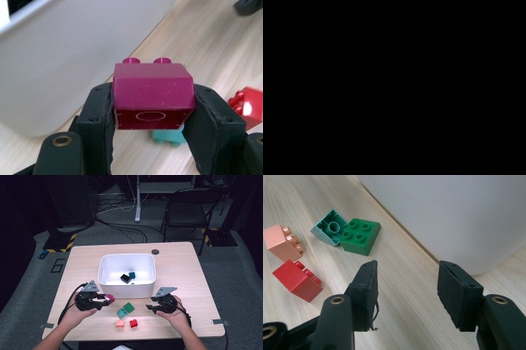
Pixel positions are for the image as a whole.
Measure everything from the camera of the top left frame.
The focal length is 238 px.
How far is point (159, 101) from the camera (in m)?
0.092
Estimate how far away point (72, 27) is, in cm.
12.8
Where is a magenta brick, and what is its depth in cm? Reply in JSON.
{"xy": [151, 96], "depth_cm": 9.2}
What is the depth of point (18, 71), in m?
0.116
